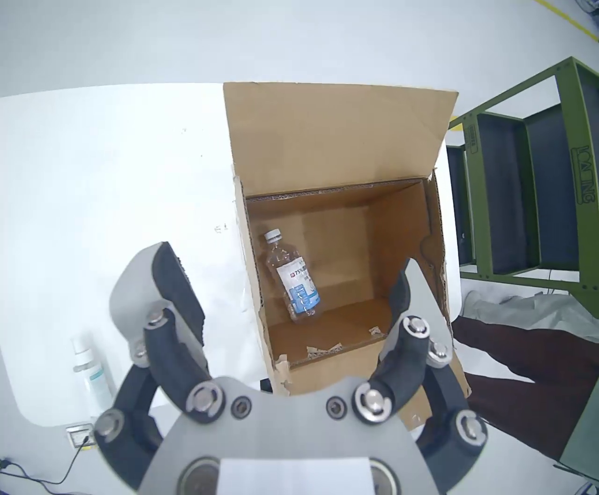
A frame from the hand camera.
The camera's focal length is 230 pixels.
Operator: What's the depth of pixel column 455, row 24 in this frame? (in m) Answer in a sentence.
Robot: Pixel column 455, row 24 has a depth from the camera of 1.447 m.
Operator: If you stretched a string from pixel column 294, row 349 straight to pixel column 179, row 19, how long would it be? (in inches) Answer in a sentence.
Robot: A straight line from pixel column 294, row 349 to pixel column 179, row 19 would be 59.6 in long.
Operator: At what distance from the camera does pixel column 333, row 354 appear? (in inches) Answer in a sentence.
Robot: The camera sees pixel column 333, row 354 at a depth of 12.2 in.
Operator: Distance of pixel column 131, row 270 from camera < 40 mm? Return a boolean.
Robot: false
